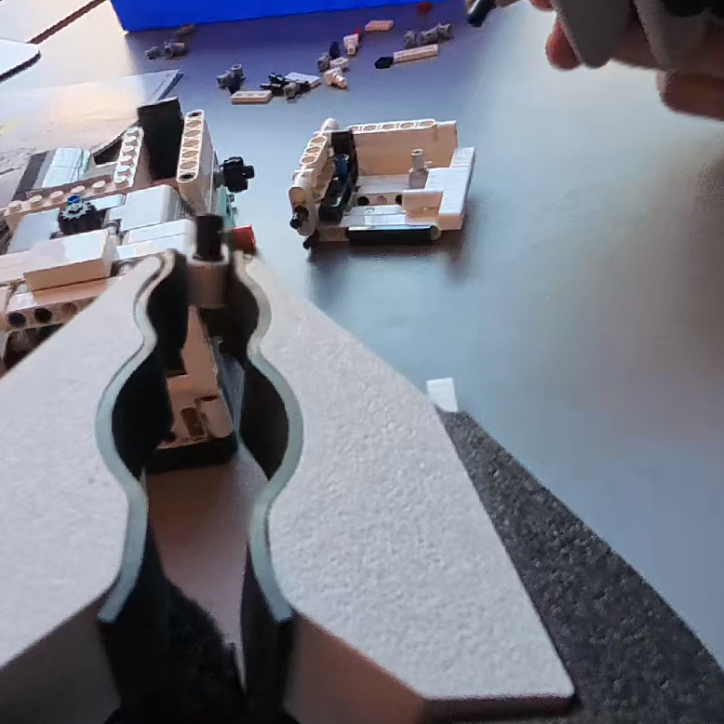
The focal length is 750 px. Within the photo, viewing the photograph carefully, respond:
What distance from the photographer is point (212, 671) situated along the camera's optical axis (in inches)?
7.01

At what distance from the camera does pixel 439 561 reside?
8.0 cm

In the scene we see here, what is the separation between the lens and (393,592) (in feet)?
0.249

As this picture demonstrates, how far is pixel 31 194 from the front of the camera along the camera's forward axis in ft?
0.817

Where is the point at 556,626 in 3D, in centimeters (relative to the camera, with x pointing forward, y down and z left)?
(7.6, 2.5, -1.7)

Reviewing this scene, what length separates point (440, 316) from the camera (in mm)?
272

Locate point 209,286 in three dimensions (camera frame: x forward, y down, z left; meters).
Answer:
(0.131, -0.014, 0.028)

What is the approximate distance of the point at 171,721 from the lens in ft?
0.553

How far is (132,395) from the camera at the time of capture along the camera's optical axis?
0.097 meters

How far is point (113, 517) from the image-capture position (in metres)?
0.077

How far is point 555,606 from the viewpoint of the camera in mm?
78
